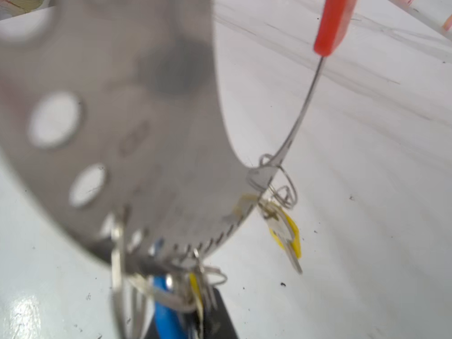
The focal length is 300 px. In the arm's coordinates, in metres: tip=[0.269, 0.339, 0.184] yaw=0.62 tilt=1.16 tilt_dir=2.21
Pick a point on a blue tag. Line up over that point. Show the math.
Blue tag: pixel (176, 330)
Where the gripper would land: (183, 303)
Offset right in the picture ≈ -0.001 m
Offset up in the picture ≈ -0.009 m
Picture right, in the arm's axes = (cos(yaw), sin(yaw)) = (cos(0.62), sin(0.62)) = (0.814, 0.581)
Picture up, in the arm's axes = (-sin(yaw), cos(yaw)) = (-0.581, 0.814)
Move = offset right × picture right + offset up × picture up = -0.001 × (0.814, 0.581) + (-0.009) × (-0.581, 0.814) = (0.004, -0.008) m
Target = tip + move = (0.269, 0.339) + (0.004, -0.008) = (0.273, 0.331) m
Distance to move = √(0.004² + (-0.008)²) = 0.009 m
Already lined up (within 0.02 m)? 0.009 < 0.02, so yes
